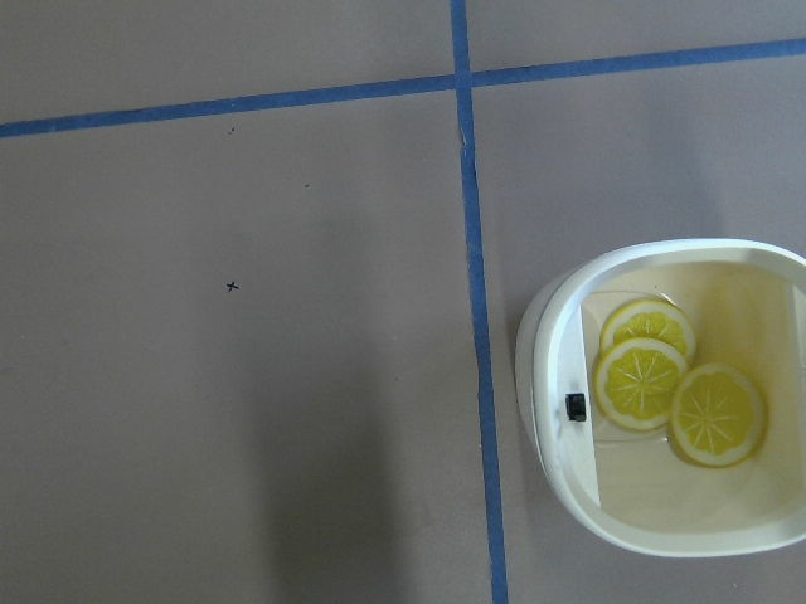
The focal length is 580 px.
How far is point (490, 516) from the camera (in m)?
0.385
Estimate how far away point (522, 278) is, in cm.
38.4
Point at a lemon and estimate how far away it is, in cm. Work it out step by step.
Position in the image: (718, 420)
Endpoints: (681, 382), (751, 451)
Size in the image = √((751 − 681)² + (451 − 382)²) = 98 px
True size ≈ 5.6 cm
Distance from the camera = focal length × true size ÷ size in the image = 580 × 5.6 ÷ 98 = 33.1 cm
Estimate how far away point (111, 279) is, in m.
0.406
